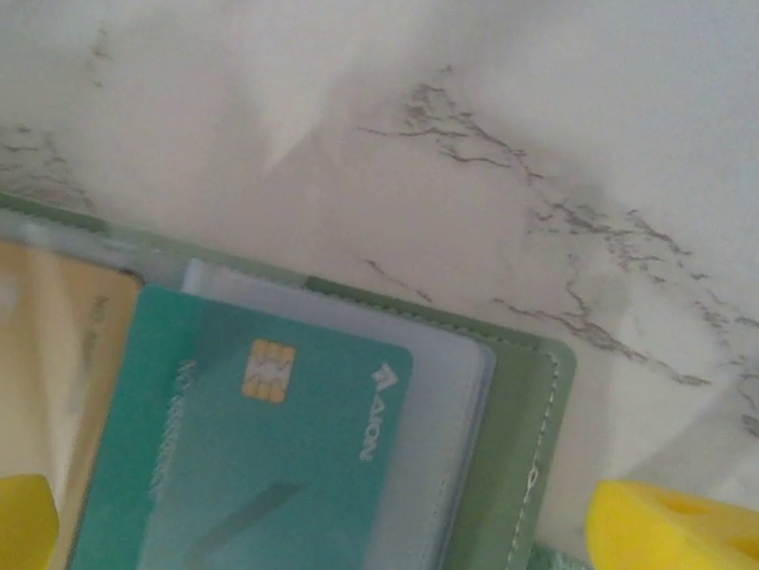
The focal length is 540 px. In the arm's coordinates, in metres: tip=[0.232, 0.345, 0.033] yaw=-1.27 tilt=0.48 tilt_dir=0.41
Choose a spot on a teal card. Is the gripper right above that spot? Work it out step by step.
Teal card: at (278, 472)
Where the gripper would land: (325, 489)
Error right in the image: about -0.010 m
Error up in the image: about 0.003 m
Image right, in the arm's axes = (cos(yaw), sin(yaw)) = (cos(-1.27), sin(-1.27)) = (0.296, -0.955)
Image up, in the arm's axes = (-sin(yaw), cos(yaw)) = (0.955, 0.296)
Move = error right * image right + error up * image up = -0.010 * (0.296, -0.955) + 0.003 * (0.955, 0.296) = (0.000, 0.010) m
Target = tip + move = (0.232, 0.345) + (0.000, 0.010) = (0.232, 0.355) m
Distance to move = sqrt(0.000^2 + 0.010^2) = 0.010 m
Lined up (within 0.02 m)? 0.010 < 0.02, so yes
